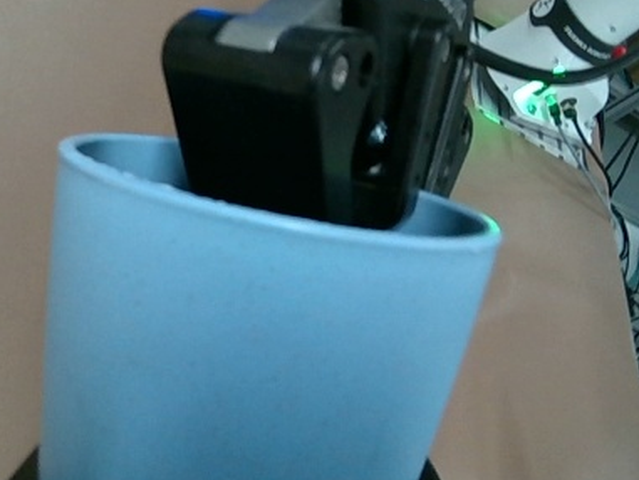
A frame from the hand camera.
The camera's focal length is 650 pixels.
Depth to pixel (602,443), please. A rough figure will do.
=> About 0.76 metres
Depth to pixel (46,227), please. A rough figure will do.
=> About 0.50 metres
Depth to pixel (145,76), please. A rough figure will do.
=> About 0.61 metres
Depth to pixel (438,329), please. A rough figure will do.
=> About 0.11 metres
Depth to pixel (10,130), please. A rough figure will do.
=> About 0.51 metres
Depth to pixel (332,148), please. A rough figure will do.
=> About 0.12 metres
